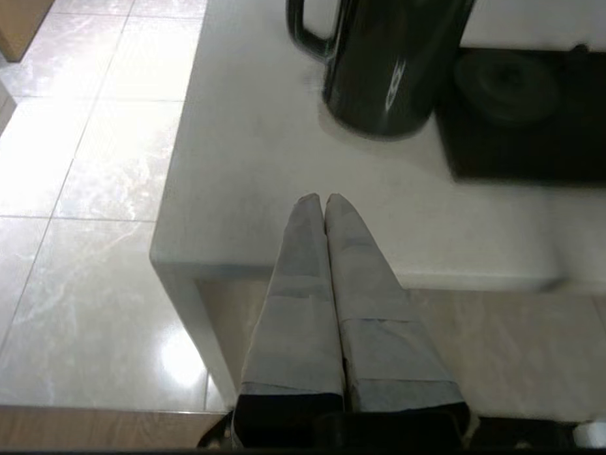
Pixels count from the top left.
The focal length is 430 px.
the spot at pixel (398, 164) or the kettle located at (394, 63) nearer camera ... The kettle located at (394, 63)
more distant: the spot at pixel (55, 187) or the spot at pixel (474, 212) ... The spot at pixel (55, 187)
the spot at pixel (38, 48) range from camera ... 186 centimeters
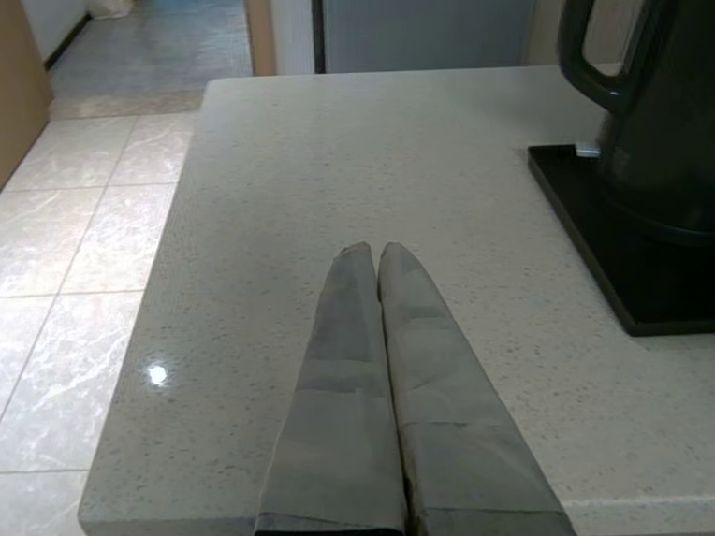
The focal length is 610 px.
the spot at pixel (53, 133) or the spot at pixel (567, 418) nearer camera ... The spot at pixel (567, 418)
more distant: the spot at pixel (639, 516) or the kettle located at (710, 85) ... The kettle located at (710, 85)
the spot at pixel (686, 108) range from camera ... 45 centimeters
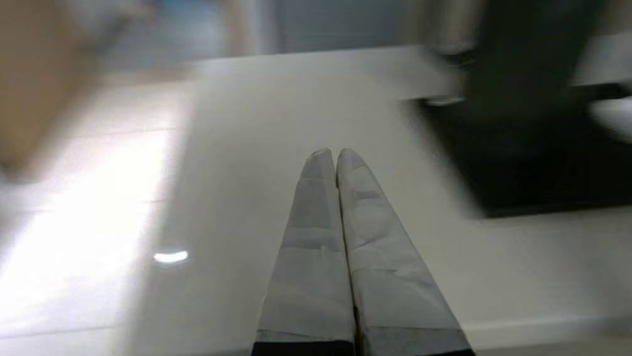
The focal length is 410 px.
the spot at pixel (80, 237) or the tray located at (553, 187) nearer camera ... The tray located at (553, 187)
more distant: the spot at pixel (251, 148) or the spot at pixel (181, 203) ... The spot at pixel (251, 148)
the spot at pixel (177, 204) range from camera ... 48 centimeters
